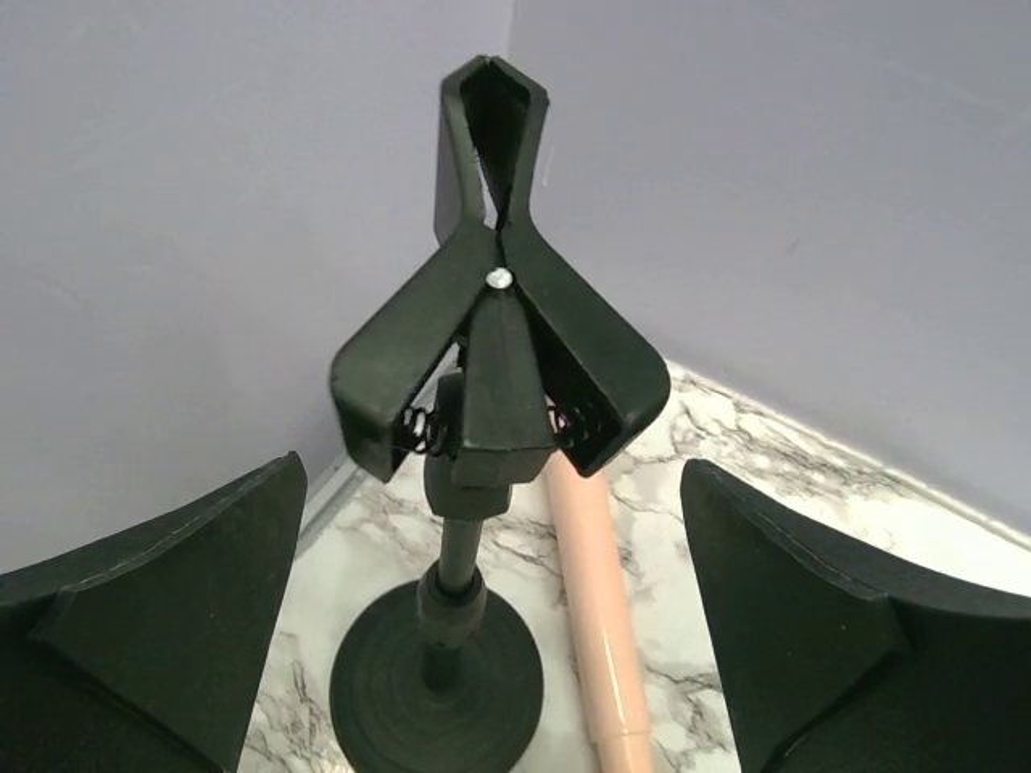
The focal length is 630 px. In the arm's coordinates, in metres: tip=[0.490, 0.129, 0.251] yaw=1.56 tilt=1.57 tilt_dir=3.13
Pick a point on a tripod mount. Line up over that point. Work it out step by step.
Tripod mount: at (438, 677)
Spot straight below the gripper: (492, 474)
Offset right in the image: about 0.000 m
Offset up in the image: about 0.008 m (measured parallel to the ground, though from here the point appears below the landing spot)
Image right, in the arm's axes = (cos(yaw), sin(yaw)) = (cos(1.56), sin(1.56)) = (0.011, 1.000)
Image up, in the arm's axes = (-sin(yaw), cos(yaw)) = (-1.000, 0.011)
Move = offset right * image right + offset up * image up = 0.000 * (0.011, 1.000) + 0.008 * (-1.000, 0.011) = (-0.008, 0.000) m
Goal = tip + move = (0.490, 0.129) + (-0.008, 0.000) = (0.482, 0.129) m
Distance to move = sqrt((-0.008)^2 + 0.000^2) = 0.008 m
Lined up already (within 0.02 m)? 0.008 < 0.02, so yes
